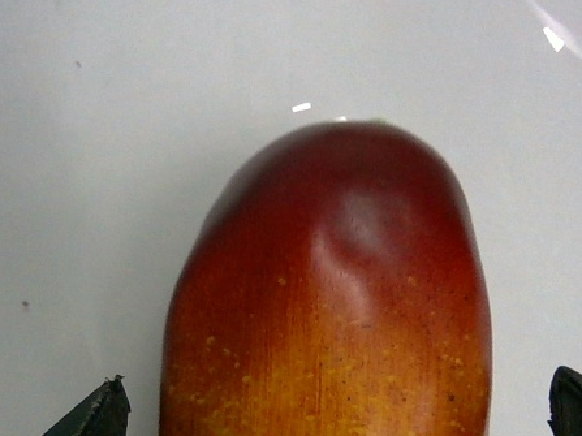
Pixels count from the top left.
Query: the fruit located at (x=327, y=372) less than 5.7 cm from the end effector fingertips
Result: yes
